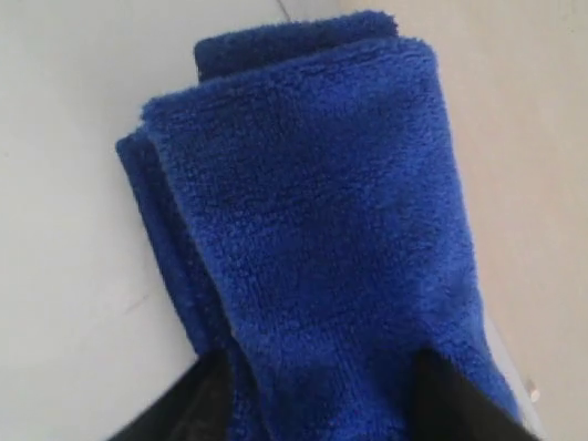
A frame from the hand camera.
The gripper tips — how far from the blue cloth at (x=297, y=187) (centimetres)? Approximately 4.7 cm.
